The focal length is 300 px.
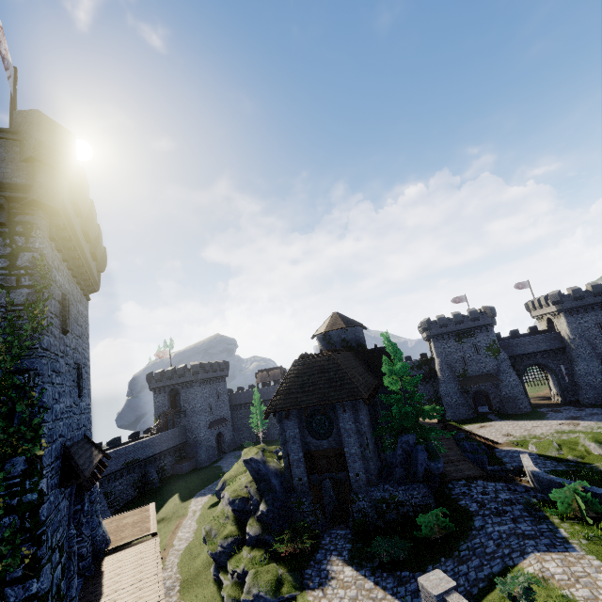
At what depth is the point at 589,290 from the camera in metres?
46.8

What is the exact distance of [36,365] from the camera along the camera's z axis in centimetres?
928

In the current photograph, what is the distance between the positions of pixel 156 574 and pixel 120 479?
36025 mm

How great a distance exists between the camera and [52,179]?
10.5m

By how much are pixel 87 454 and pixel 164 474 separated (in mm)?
41845

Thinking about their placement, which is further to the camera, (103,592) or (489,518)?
(489,518)

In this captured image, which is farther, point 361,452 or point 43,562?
point 361,452

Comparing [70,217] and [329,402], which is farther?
[329,402]

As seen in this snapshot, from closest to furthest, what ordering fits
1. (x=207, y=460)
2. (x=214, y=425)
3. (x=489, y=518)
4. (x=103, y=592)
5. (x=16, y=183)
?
(x=16, y=183), (x=103, y=592), (x=489, y=518), (x=207, y=460), (x=214, y=425)

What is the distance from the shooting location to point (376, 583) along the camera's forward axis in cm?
1407

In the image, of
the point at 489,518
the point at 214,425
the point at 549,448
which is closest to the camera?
the point at 489,518

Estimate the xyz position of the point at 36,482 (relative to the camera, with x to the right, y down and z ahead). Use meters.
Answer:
(-7.55, 5.16, 8.59)

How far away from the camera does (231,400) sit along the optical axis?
217 feet

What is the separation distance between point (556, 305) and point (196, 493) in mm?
59595

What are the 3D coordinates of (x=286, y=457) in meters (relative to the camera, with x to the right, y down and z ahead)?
(-0.99, 10.64, 20.45)

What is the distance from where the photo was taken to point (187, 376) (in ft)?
178

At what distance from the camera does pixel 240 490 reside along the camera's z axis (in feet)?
69.0

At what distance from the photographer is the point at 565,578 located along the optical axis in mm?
10148

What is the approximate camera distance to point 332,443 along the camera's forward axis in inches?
778

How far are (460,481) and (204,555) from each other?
19.0 meters

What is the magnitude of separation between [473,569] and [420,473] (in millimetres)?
5073

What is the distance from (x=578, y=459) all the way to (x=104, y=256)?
3693 centimetres

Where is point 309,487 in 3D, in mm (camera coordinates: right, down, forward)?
(584, 12203, 19672)
